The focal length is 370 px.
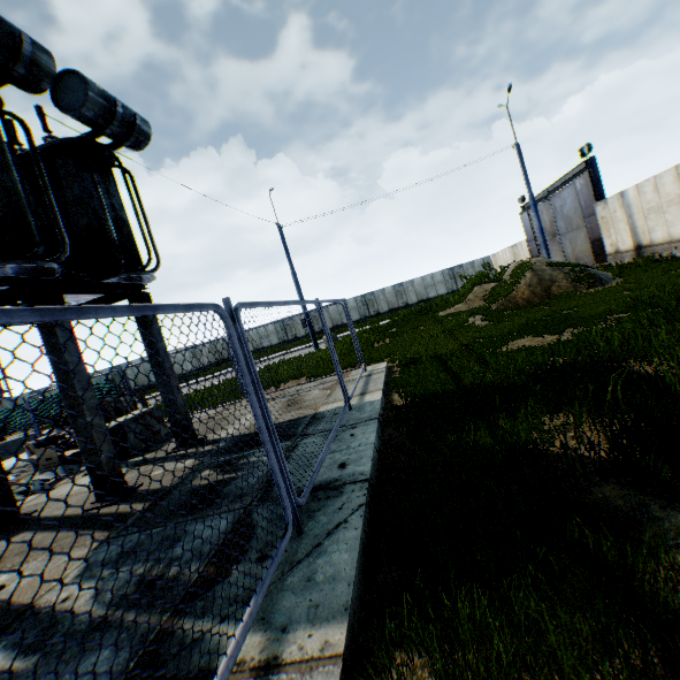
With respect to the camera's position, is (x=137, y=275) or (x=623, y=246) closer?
(x=137, y=275)

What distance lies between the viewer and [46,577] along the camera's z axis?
13.5 feet

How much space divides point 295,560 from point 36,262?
5636 mm

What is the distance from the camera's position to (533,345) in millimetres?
8335

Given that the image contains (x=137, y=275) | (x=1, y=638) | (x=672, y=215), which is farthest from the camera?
(x=672, y=215)

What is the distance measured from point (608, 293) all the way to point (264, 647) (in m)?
13.3

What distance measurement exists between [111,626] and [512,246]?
125 feet

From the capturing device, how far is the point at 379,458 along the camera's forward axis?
4.90 meters

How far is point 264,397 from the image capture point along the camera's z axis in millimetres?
3379

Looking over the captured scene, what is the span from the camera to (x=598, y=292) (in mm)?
12309

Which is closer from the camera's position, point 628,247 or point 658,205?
point 658,205

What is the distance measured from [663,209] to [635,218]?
1.81m

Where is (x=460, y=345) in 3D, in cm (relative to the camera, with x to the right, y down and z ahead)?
(328, 15, 990)

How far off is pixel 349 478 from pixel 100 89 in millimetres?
8414

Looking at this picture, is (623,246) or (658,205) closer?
(658,205)

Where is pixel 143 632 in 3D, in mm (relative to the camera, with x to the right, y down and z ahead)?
(-1425, 2119, 2756)

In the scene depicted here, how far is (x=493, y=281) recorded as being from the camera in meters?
16.3

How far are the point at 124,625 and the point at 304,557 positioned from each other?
1423 mm

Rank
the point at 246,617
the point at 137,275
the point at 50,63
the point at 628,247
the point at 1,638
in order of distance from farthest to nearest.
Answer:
the point at 628,247, the point at 137,275, the point at 50,63, the point at 246,617, the point at 1,638

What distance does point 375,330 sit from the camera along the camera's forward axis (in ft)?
59.6

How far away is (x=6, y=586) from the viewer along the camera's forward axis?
4177mm

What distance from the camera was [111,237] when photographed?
23.8 ft

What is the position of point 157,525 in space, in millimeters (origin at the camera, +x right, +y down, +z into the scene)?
(-2202, 2231, 4550)
